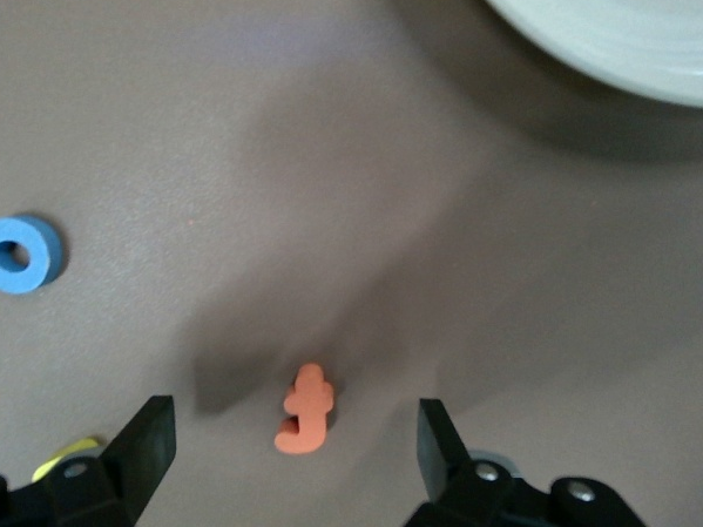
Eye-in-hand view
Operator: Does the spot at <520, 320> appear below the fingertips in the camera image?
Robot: no
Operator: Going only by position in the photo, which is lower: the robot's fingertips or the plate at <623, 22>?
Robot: the robot's fingertips
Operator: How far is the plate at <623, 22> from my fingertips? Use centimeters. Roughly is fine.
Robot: approx 16 centimeters
